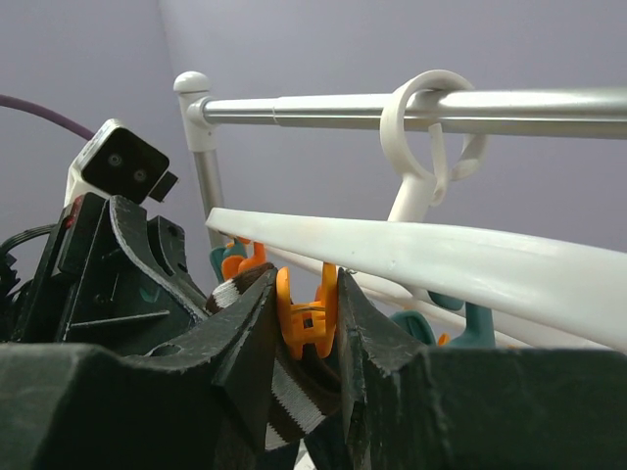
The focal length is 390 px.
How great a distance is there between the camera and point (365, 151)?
585 mm

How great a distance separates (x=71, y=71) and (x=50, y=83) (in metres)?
0.042

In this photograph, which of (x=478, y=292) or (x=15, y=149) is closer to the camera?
(x=478, y=292)

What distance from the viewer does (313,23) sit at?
0.580 m

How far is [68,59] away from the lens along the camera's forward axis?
26.86 inches

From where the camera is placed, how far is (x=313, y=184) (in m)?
0.670

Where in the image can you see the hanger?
(411, 259)

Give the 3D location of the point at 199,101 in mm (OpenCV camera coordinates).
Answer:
(-106, -114, 332)

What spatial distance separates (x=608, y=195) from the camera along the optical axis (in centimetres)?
40.4

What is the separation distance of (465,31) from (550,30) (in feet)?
0.296

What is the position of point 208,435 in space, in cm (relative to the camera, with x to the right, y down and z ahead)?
(-1.9, 3.3, 6.3)

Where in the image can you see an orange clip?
[309, 318]

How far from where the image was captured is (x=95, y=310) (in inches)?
7.51

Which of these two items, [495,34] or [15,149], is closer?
[495,34]

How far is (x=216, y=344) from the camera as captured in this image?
8.0cm

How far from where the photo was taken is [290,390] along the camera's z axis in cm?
14.2

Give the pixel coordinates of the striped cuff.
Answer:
(294, 406)

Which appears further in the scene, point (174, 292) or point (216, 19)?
point (216, 19)

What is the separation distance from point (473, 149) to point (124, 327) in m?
0.197

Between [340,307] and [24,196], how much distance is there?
76.4 cm
